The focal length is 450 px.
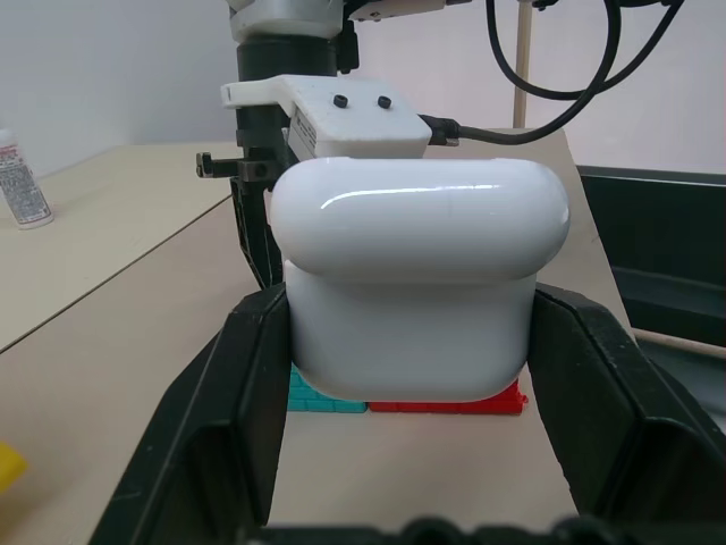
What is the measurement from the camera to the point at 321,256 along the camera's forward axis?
0.073 meters

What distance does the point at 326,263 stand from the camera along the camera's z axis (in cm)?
7.4

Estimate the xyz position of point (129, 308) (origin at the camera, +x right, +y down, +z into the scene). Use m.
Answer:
(-0.167, 0.023, 0.321)

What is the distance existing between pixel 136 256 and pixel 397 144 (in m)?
0.335

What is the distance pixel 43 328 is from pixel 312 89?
0.901 feet

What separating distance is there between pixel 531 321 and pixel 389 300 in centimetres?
3.0

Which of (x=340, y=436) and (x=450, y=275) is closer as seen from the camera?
(x=450, y=275)

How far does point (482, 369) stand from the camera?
0.088m

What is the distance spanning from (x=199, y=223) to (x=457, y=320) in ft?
1.374

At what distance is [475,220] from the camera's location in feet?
0.229

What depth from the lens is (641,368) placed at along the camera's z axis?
64 millimetres

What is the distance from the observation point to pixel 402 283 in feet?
0.254

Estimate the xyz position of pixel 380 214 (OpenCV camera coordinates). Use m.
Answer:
(0.003, -0.010, 0.071)

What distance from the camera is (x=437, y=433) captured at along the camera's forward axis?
195 mm

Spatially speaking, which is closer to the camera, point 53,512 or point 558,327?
point 558,327

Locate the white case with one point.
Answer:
(418, 285)

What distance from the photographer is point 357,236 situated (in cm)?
7.1
